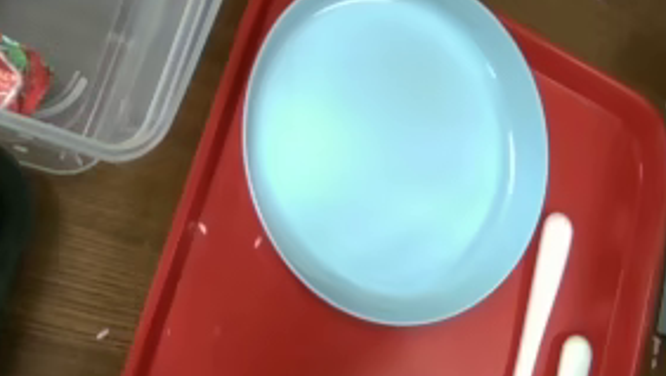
* **lens-to-pixel (76, 249) distance:** 33.6 cm.
* **pixel (466, 360)–pixel (329, 280) distance:** 9.9 cm.
* **estimated depth of pixel (466, 360):** 42.6 cm.
* **lens-to-pixel (438, 117) distance:** 42.5 cm.
* **measured depth of pixel (329, 280):** 38.3 cm.
